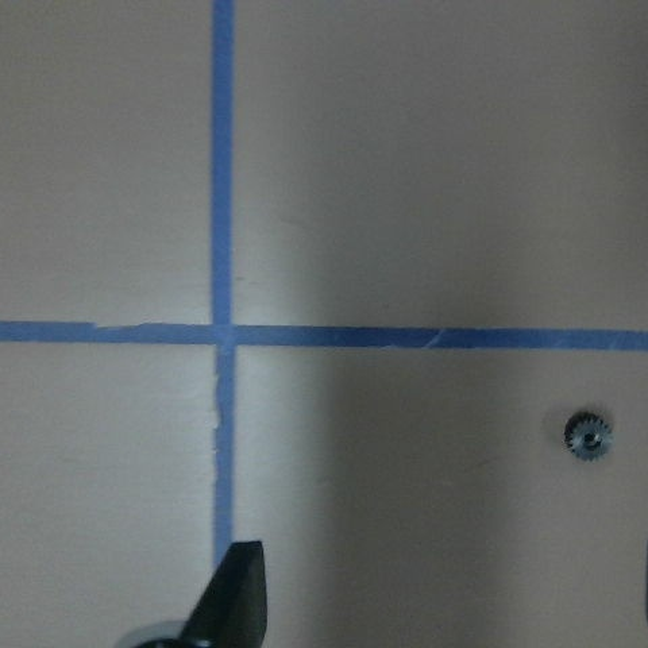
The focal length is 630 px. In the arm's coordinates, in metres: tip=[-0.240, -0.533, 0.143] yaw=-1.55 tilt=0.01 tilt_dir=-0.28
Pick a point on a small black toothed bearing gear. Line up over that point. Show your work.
Small black toothed bearing gear: at (586, 431)
Spot straight below the gripper: (429, 411)
Error right in the picture ≈ 0.078 m
Error up in the picture ≈ -0.012 m
Picture right, in the arm's axes = (cos(yaw), sin(yaw)) = (cos(-1.55), sin(-1.55)) = (0.021, -1.000)
Picture up, in the arm's axes = (-sin(yaw), cos(yaw)) = (1.000, 0.021)
Move = error right × picture right + error up × picture up = 0.078 × (0.021, -1.000) + (-0.012) × (1.000, 0.021) = (-0.010, -0.078) m
Goal = tip + move = (-0.240, -0.533) + (-0.010, -0.078) = (-0.250, -0.611) m
Distance to move = √((-0.010)² + (-0.078)²) = 0.079 m
Already lined up (within 0.02 m)? 0.079 ≥ 0.02, so no
